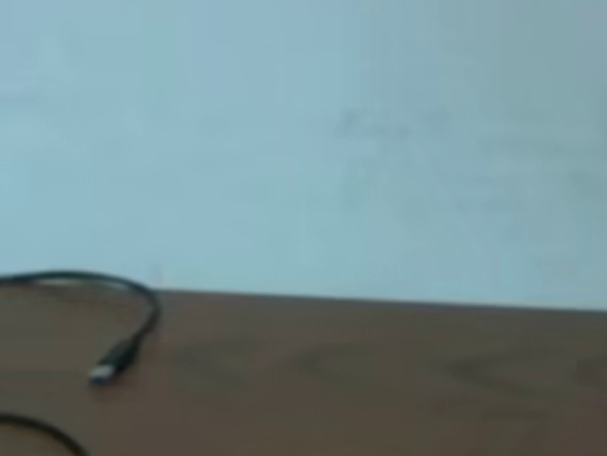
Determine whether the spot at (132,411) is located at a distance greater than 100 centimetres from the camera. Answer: no
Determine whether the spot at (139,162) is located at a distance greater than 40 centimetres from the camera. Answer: yes
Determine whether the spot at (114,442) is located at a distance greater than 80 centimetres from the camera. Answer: no
